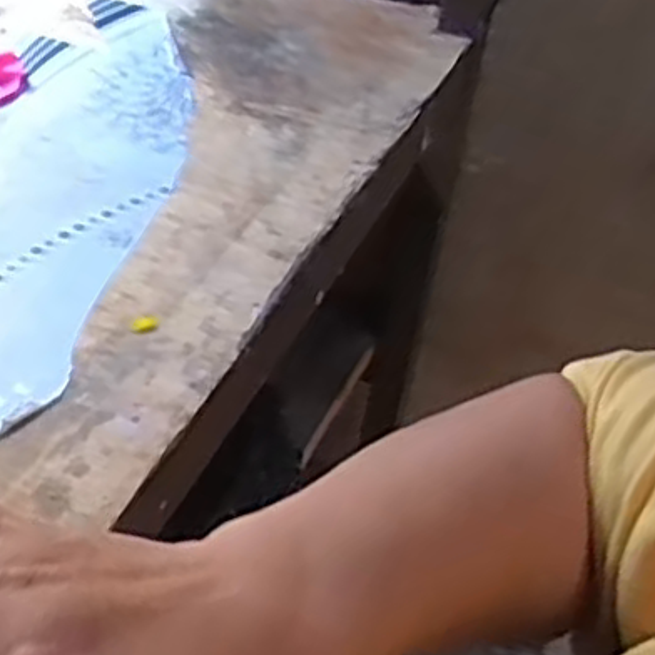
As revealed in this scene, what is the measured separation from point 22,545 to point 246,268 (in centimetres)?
28.5

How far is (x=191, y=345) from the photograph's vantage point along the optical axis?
463 mm

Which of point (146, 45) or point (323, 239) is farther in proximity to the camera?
point (146, 45)

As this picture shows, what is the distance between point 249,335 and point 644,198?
0.491 m

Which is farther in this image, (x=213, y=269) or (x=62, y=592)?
(x=213, y=269)

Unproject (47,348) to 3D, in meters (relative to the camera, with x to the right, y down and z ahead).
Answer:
(-0.124, 0.010, 0.457)

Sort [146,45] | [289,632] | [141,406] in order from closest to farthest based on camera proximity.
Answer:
[289,632]
[141,406]
[146,45]

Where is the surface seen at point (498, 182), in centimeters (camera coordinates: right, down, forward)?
(13.8, -11.9, 88.4)

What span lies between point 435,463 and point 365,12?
48.7cm

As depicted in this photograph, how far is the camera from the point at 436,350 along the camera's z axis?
1012mm

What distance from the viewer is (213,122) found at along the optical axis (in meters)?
0.614

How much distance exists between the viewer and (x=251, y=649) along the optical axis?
0.796 ft

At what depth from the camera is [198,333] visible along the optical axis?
46.9 centimetres

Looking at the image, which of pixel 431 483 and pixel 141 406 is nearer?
pixel 431 483

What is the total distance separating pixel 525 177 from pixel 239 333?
46.6cm

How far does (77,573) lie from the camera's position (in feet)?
0.768

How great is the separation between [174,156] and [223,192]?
0.044 m

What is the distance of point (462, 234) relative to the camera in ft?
3.050

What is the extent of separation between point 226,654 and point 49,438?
0.199m

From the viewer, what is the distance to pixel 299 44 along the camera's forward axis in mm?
702

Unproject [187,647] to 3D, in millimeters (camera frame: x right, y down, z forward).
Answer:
(-31, 70, 232)

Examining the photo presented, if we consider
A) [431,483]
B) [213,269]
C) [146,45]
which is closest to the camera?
[431,483]

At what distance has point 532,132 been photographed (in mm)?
844
